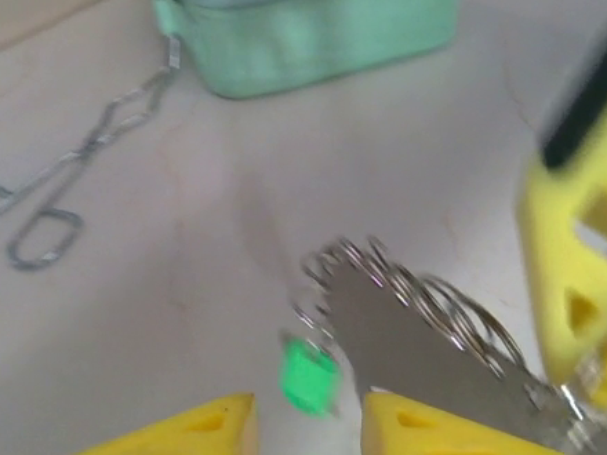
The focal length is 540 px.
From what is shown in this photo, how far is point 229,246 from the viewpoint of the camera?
329 millimetres

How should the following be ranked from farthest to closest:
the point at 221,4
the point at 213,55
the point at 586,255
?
1. the point at 213,55
2. the point at 221,4
3. the point at 586,255

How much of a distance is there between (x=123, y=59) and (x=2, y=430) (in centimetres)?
32.9

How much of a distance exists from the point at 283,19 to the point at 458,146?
0.153 meters

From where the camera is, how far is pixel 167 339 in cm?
28.9

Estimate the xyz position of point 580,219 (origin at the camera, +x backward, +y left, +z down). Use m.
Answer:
(-0.093, -0.047, -0.001)

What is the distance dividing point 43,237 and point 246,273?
136 millimetres

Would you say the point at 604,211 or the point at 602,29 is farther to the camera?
the point at 602,29

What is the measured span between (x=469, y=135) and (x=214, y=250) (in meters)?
0.196

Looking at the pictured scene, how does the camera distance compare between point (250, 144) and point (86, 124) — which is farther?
point (86, 124)

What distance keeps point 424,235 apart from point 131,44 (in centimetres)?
33.4

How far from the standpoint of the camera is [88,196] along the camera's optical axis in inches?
14.37

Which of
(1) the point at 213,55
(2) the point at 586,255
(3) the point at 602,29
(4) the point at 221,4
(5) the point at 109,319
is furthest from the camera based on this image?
(3) the point at 602,29

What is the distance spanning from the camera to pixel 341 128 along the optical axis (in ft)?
1.303

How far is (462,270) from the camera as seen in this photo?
306 mm

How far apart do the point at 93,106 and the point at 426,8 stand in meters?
0.276

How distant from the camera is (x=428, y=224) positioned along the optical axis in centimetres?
33.1

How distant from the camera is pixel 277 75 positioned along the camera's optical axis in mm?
416

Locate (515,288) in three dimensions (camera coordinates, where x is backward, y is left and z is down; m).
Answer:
(-0.296, -0.115, 0.033)

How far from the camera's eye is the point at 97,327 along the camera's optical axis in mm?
296

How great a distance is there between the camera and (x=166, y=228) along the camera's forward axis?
0.342 m

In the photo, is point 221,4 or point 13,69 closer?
point 221,4

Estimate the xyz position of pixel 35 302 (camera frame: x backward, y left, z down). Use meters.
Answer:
(-0.310, 0.154, 0.043)
